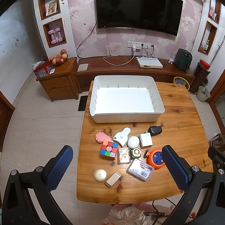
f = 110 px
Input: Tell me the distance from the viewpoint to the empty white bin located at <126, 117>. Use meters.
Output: 0.426 meters
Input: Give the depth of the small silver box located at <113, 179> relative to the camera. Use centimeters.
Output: 30.4 centimeters
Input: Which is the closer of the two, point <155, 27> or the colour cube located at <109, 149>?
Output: The colour cube located at <109, 149>
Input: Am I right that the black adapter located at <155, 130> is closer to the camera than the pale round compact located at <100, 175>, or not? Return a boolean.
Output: False
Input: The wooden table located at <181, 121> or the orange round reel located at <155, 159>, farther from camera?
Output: The wooden table
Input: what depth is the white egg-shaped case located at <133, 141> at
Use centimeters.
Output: 39.5 centimeters
